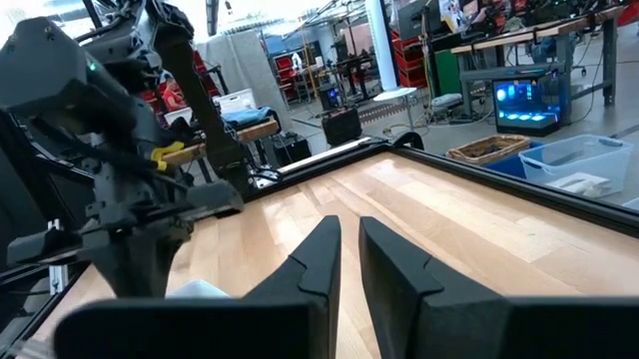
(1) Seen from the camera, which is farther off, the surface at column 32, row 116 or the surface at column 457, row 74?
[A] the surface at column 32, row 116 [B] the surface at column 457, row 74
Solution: B
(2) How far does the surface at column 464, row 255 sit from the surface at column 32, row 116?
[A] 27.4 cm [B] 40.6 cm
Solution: B
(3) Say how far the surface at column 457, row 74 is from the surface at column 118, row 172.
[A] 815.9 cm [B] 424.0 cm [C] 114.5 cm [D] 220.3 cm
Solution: B
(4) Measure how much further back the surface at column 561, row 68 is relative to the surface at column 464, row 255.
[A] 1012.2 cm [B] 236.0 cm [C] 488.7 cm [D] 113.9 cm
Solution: B
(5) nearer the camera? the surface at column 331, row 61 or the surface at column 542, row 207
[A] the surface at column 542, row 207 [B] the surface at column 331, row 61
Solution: A
